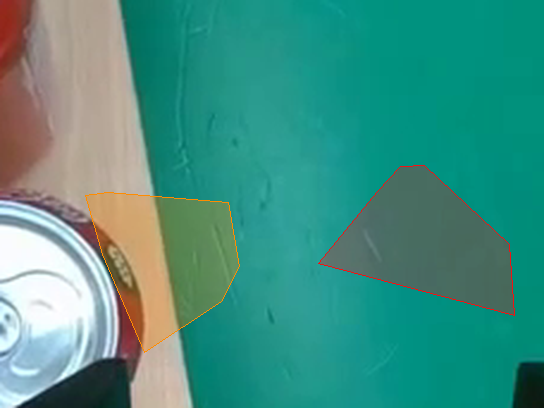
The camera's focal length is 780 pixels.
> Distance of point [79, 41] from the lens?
about 29.6 centimetres
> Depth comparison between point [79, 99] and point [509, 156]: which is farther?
point [509, 156]
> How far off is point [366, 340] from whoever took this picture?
about 34.0 centimetres
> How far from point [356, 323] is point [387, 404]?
about 3.8 centimetres
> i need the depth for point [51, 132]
about 28.7 centimetres
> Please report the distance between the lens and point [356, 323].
about 34.1 centimetres
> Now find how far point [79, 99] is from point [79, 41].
about 2.3 centimetres
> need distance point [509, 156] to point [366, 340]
about 11.2 centimetres
